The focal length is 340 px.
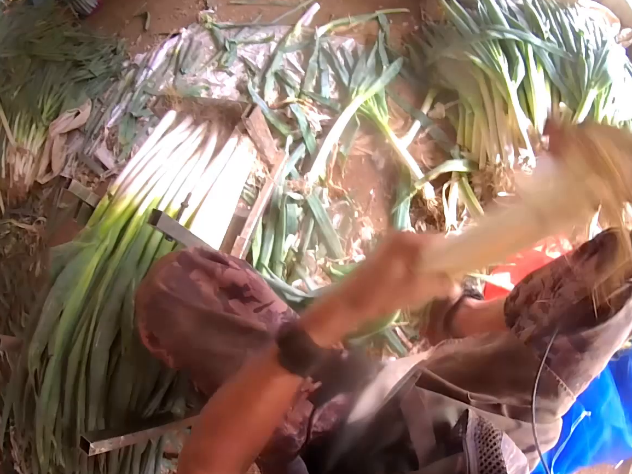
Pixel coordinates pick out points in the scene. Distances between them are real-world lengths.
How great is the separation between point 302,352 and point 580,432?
0.727m

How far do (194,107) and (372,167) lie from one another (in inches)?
20.01

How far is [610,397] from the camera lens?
507mm

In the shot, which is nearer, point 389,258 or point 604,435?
point 389,258

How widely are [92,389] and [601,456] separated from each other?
3.570ft

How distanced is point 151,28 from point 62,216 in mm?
1134

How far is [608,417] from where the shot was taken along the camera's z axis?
0.478 meters

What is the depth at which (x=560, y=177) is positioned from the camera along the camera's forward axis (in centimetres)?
15.3

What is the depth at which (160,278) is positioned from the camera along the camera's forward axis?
14.27 inches

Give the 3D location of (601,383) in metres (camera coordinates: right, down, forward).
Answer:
(0.696, 0.358, 0.547)

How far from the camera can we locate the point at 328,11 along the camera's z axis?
1.270m

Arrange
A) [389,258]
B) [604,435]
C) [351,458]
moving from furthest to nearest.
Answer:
[604,435] → [351,458] → [389,258]

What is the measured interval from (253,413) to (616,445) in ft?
2.865

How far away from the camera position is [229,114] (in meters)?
0.643

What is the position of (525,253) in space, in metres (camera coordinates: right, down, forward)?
(0.499, 0.034, 0.692)

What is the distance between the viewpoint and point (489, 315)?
0.565 metres

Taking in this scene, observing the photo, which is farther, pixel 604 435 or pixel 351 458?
pixel 604 435

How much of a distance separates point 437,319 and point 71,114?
1.741 metres

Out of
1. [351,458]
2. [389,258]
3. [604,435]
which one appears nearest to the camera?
[389,258]

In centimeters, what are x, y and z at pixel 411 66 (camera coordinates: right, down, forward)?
(31.7, -61.1, 104.7)

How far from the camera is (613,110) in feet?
1.991

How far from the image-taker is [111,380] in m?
0.449
